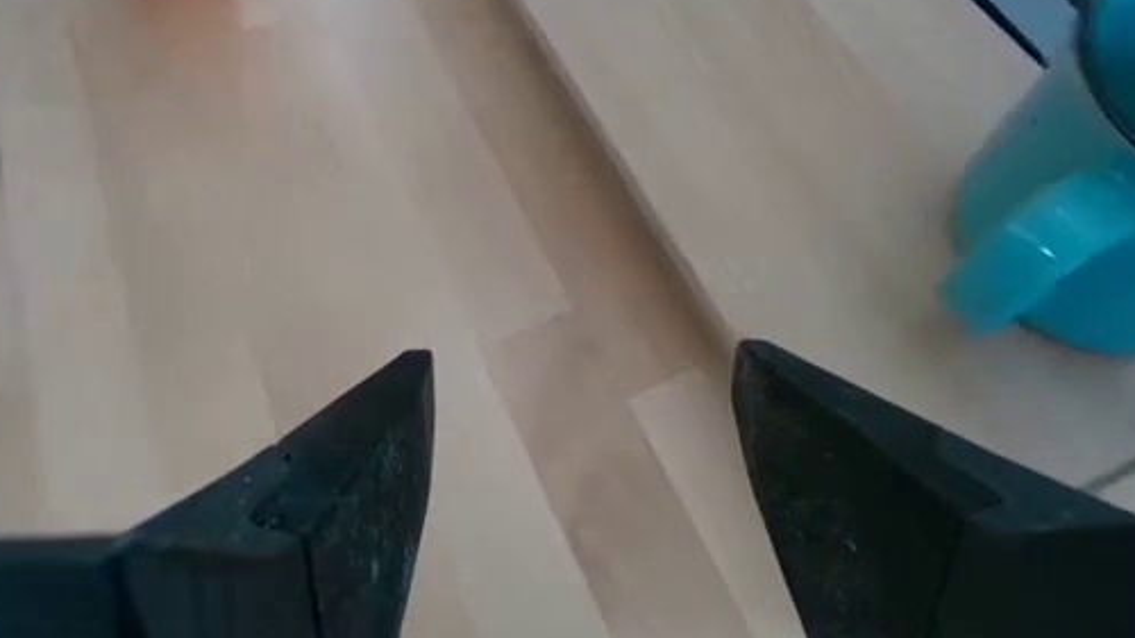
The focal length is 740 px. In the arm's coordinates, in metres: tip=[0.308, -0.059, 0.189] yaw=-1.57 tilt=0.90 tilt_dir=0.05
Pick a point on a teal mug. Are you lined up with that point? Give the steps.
Teal mug: at (1124, 164)
Where the gripper would land if lowered vertically: (572, 585)
Gap right in the picture ~ 0.160 m
Gap up in the picture ~ 0.092 m
Picture right, in the arm's axes = (cos(yaw), sin(yaw)) = (cos(-1.57), sin(-1.57)) = (0.001, -1.000)
Picture up, in the arm's axes = (-sin(yaw), cos(yaw)) = (1.000, 0.001)
Move = gap right * picture right + gap up * picture up = 0.160 * (0.001, -1.000) + 0.092 * (1.000, 0.001) = (0.092, -0.160) m
New position = tip + move = (0.308, -0.059) + (0.092, -0.160) = (0.400, -0.219) m
Length of the move = sqrt(0.092**2 + (-0.160)**2) = 0.185 m
Lined up (within 0.02 m)? 0.185 >= 0.02, so no
